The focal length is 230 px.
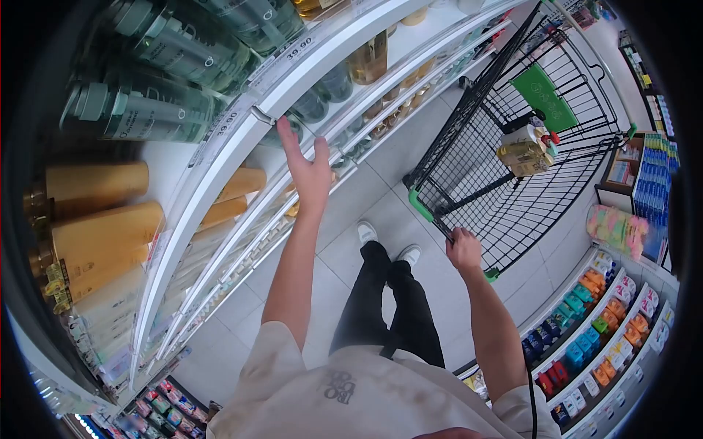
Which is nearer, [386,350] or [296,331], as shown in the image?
[296,331]

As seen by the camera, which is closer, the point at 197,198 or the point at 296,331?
the point at 197,198

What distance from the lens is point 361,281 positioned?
977 millimetres

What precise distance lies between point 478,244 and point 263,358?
527mm

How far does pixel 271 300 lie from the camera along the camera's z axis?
1.119 feet

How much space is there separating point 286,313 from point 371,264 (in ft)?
2.73

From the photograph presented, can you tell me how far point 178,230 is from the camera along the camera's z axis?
266 millimetres

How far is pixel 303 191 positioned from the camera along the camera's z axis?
345 mm

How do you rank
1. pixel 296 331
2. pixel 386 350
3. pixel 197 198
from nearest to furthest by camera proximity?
1. pixel 197 198
2. pixel 296 331
3. pixel 386 350

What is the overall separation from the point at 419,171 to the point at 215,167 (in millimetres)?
665

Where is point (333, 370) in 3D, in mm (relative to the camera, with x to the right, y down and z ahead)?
(-12, 187, 246)

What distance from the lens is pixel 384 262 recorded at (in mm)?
1194

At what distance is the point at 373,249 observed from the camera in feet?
4.13

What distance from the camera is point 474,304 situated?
0.37m

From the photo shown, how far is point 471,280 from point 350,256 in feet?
3.22

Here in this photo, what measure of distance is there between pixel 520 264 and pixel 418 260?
855 mm

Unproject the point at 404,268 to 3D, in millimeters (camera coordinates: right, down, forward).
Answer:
(344, 241, 1209)

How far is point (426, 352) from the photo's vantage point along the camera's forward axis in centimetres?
51.2

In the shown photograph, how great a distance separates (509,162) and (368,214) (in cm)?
82.2

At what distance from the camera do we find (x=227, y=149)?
22.8cm

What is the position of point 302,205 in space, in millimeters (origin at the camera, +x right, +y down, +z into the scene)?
(-63, -31, 355)

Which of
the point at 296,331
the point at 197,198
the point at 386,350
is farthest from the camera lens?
the point at 386,350
